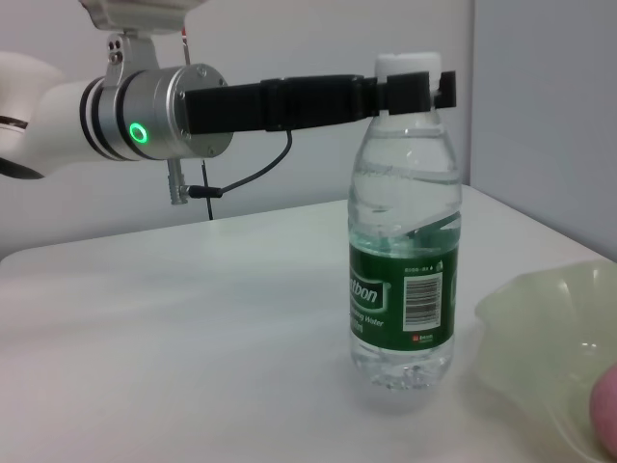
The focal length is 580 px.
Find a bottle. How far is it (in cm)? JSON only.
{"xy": [406, 182], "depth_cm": 31.0}
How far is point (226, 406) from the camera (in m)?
0.399
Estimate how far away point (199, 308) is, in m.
0.529
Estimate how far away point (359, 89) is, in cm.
29.2
